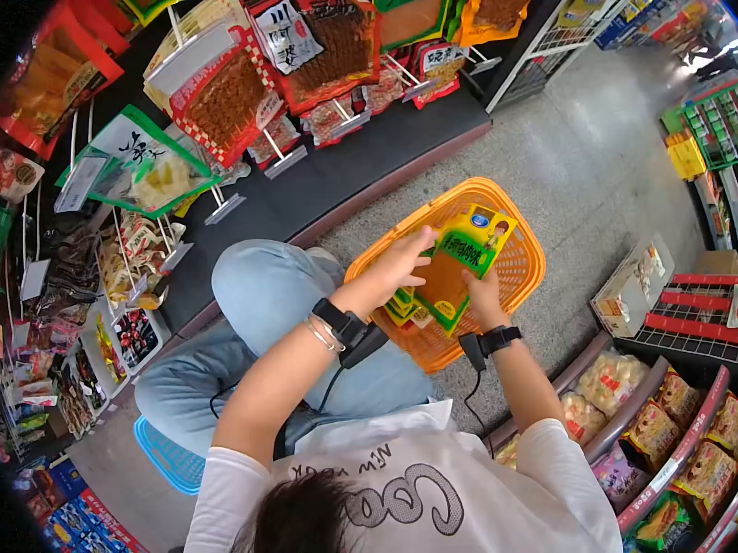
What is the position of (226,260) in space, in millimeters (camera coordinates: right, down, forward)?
(-209, -23, 381)

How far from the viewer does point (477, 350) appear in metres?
0.442

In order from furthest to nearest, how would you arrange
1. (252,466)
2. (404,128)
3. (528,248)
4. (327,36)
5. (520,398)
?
(404,128) > (528,248) > (520,398) > (327,36) > (252,466)

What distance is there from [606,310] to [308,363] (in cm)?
97.6

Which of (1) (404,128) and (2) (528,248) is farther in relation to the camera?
(1) (404,128)

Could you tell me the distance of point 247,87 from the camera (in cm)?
33.6

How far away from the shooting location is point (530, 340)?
0.855 meters

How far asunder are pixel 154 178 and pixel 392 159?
0.651 metres

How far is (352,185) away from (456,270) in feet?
1.465

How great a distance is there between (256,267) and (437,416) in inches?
13.86

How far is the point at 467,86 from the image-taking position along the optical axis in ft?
2.367

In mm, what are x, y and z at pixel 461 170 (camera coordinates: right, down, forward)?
(305, -354, 866)

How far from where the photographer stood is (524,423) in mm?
359

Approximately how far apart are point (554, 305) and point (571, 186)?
483 millimetres

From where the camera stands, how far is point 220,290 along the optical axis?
1.260ft

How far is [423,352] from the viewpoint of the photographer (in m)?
0.697

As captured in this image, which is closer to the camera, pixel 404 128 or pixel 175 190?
pixel 175 190

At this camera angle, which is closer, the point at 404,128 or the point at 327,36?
the point at 327,36

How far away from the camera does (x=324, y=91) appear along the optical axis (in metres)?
0.393

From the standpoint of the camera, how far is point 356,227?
0.855m

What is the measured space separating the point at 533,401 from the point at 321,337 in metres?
0.321

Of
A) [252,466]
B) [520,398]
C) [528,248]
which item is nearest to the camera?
[252,466]

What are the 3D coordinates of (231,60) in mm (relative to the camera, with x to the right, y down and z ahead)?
(-198, -297, 275)
